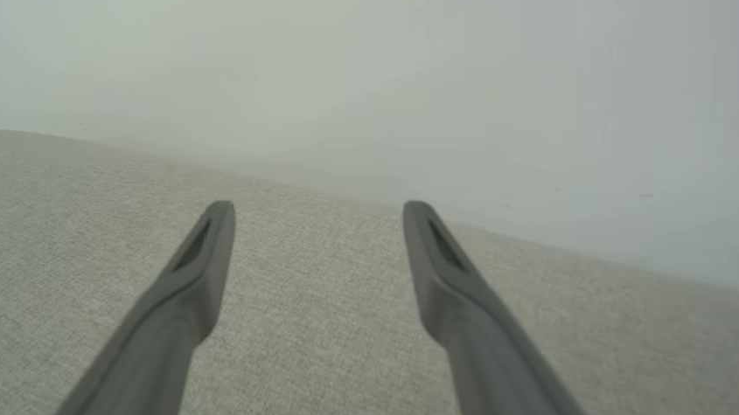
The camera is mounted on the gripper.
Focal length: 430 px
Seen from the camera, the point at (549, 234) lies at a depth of 445 mm.
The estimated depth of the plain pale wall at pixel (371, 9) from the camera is 396 mm.
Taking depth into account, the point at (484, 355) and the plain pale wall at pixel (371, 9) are 387 mm apart.
